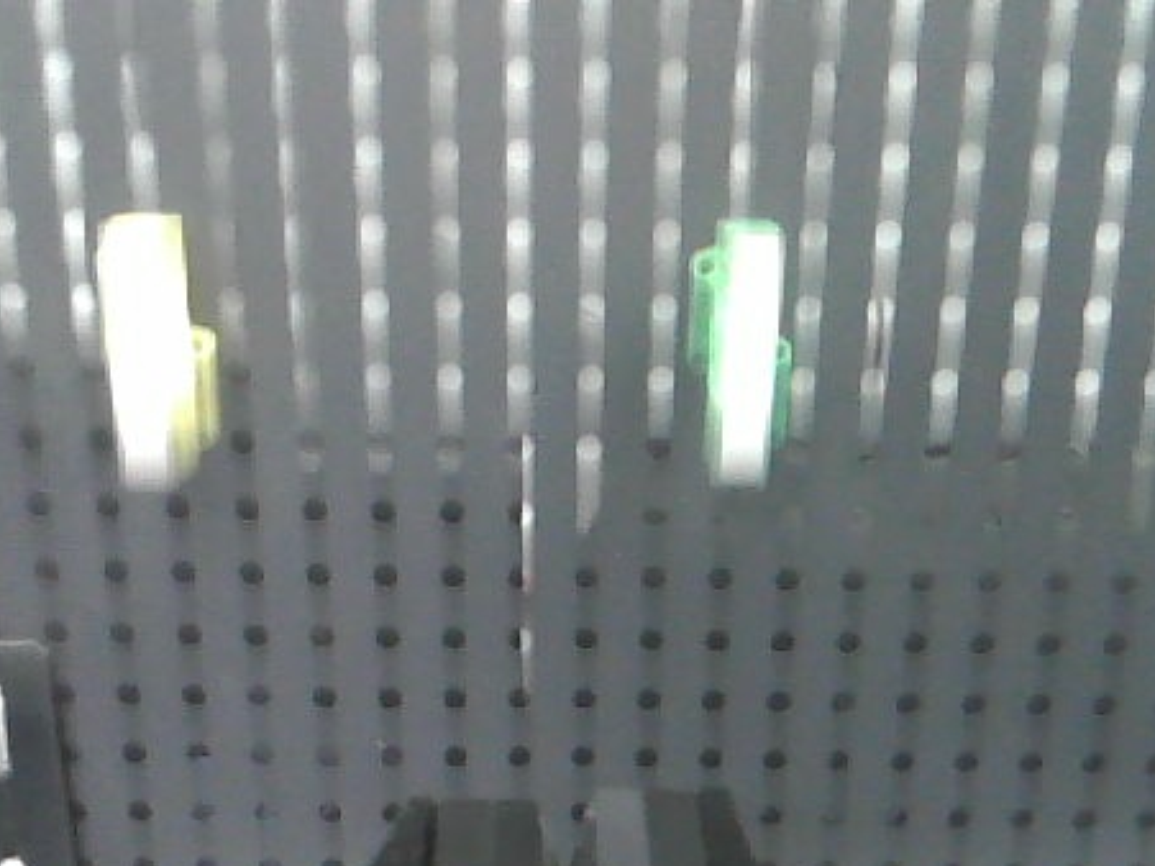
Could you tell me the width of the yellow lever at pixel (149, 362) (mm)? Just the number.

25

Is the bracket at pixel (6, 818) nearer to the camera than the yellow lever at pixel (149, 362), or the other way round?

yellow lever

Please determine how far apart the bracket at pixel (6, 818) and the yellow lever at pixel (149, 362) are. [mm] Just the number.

128

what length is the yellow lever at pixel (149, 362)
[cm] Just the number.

6.3

